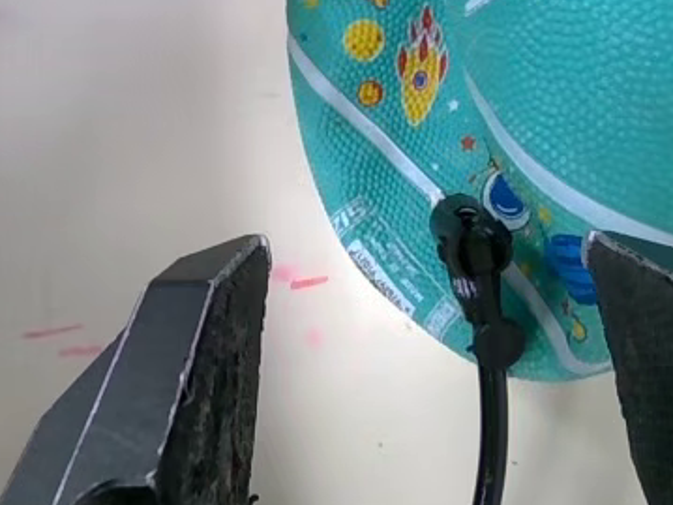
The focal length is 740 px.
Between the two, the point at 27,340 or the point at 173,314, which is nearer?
the point at 173,314

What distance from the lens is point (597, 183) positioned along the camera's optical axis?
0.166 meters

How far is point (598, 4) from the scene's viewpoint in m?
0.155

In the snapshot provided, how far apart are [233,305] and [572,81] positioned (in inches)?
4.44

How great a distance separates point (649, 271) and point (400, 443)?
0.185m

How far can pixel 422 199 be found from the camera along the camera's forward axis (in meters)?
0.230

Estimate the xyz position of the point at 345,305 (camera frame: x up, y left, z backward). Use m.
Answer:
(-0.019, -0.004, -0.283)

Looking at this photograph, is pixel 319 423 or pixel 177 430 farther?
pixel 319 423

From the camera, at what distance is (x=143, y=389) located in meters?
0.065

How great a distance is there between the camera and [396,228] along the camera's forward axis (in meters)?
0.237

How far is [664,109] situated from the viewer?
0.157 metres

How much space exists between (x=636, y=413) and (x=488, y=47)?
0.382ft

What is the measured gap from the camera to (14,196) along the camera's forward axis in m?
0.323

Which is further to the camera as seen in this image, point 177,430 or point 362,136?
point 362,136

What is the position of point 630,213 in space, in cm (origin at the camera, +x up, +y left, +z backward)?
(0.9, -6.7, -16.6)

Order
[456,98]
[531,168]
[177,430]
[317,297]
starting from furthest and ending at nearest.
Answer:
[317,297]
[456,98]
[531,168]
[177,430]

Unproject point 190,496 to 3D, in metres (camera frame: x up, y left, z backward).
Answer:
(-0.021, 0.013, -0.066)

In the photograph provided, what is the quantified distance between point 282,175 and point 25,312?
116 millimetres

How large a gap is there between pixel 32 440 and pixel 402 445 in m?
0.203

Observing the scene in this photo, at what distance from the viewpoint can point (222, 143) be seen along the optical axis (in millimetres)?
326

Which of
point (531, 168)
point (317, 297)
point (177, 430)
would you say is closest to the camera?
point (177, 430)

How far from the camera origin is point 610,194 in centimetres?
16.6

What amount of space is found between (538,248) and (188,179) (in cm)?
17.5
